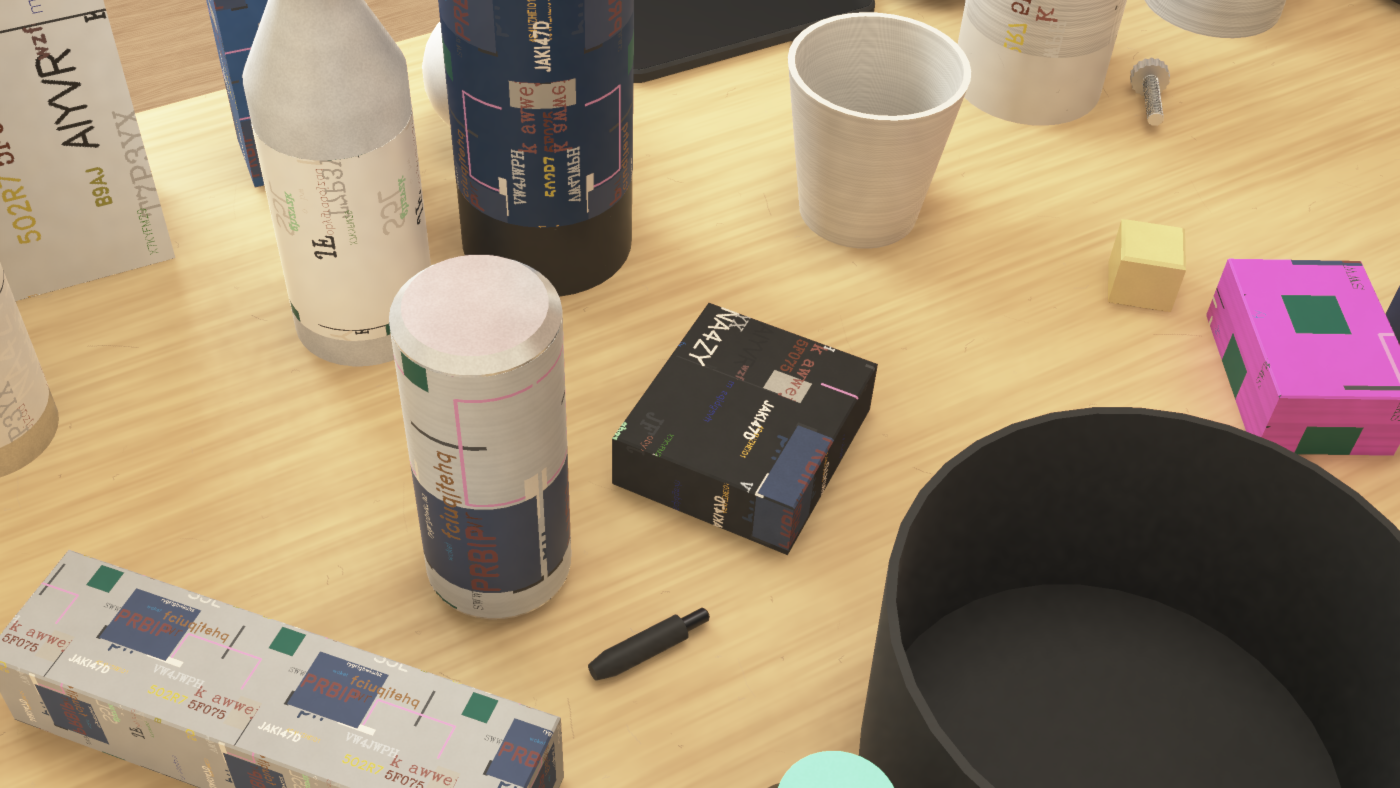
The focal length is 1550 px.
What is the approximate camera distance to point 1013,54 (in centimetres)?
74.4

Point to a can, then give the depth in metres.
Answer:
[486,431], 0.479 metres

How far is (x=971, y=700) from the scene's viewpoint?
1.761ft

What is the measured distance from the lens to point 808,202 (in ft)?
2.287

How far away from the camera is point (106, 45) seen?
1.957 feet

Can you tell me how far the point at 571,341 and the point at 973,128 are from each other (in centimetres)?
24.5

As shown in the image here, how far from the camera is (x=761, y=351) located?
0.614 m

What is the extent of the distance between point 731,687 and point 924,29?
0.310m

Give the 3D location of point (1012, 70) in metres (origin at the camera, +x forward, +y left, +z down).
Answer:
(0.750, -0.151, -0.157)

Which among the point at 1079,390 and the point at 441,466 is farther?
the point at 1079,390

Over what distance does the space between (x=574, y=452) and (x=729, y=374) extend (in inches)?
2.71

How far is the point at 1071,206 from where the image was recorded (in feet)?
2.387

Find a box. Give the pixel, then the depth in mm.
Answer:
(1309,355), 616 mm

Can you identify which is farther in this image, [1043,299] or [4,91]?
[1043,299]

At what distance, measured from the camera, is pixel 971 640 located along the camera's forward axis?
0.554m

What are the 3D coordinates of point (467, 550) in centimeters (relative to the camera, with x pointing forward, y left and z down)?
(52.4, 7.9, 5.3)

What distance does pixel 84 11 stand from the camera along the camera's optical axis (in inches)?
22.96

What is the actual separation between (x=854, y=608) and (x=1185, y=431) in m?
0.135
